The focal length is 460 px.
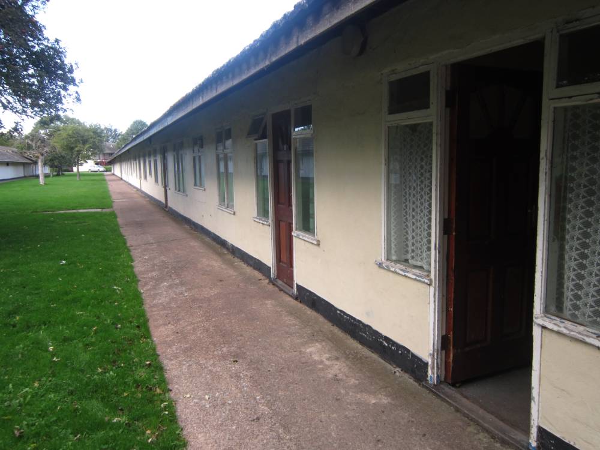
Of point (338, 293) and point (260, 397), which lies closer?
point (260, 397)

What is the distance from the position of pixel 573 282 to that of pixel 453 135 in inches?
52.9

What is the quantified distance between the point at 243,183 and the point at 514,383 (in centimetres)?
548

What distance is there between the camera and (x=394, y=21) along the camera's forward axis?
3783 mm

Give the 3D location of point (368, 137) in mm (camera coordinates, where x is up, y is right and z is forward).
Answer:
(821, 642, 4254)

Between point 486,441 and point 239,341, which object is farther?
point 239,341

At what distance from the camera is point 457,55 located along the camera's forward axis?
322 centimetres

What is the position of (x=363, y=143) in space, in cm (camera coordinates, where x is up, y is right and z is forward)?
(77, 61, 434)

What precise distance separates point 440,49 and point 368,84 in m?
0.94

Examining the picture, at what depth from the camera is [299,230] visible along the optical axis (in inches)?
239

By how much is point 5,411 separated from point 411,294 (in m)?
3.18

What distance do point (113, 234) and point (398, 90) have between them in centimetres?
953

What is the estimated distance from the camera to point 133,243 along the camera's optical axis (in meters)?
10.5

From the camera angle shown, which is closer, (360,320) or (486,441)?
(486,441)

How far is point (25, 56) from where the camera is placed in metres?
10.4

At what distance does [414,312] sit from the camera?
3775 millimetres

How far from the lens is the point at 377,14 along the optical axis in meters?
3.68

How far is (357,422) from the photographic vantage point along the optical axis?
3236 mm

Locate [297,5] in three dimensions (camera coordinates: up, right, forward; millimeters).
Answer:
(1656, -16, 3430)

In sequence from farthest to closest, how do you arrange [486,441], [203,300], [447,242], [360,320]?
[203,300] → [360,320] → [447,242] → [486,441]

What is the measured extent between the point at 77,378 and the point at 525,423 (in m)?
3.46

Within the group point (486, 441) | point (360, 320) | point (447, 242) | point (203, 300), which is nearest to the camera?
point (486, 441)

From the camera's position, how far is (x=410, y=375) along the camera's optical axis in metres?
3.89
